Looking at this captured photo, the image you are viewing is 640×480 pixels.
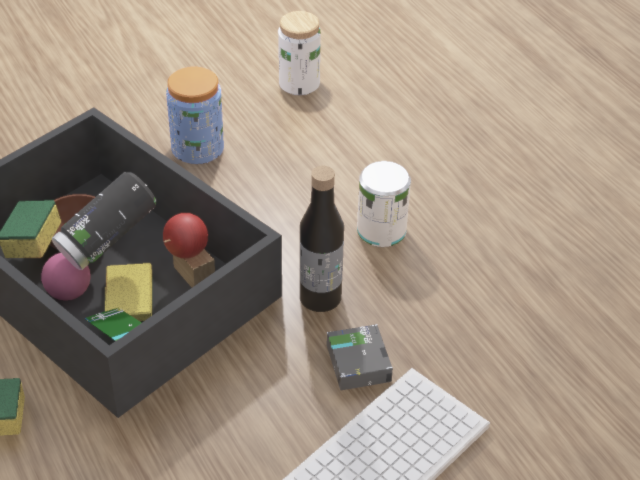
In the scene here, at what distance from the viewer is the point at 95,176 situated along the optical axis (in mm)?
1856

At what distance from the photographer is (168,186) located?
1728 millimetres

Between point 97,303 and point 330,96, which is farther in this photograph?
point 330,96

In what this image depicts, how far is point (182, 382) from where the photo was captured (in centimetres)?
157.0

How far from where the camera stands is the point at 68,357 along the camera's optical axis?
5.053 feet

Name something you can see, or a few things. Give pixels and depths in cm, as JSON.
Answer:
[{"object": "box", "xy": [359, 357], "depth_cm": 156.7}, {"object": "jar", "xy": [104, 220], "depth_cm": 159.1}]

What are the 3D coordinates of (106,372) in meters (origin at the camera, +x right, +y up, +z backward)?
(-0.264, -0.164, -1.471)

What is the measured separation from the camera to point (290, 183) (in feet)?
6.09

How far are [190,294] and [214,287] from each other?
0.04 metres

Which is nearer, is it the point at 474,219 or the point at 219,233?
the point at 219,233

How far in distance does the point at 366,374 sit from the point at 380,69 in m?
0.71

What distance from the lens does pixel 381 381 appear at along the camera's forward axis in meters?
1.57

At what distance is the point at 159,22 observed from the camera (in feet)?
7.12

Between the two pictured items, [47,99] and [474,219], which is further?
[47,99]

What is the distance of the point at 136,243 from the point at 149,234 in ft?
0.09

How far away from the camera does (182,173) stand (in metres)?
1.69

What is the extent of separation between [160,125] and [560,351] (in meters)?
0.76

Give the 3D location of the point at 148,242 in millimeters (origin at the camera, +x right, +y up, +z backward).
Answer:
(-253, -4, -1754)
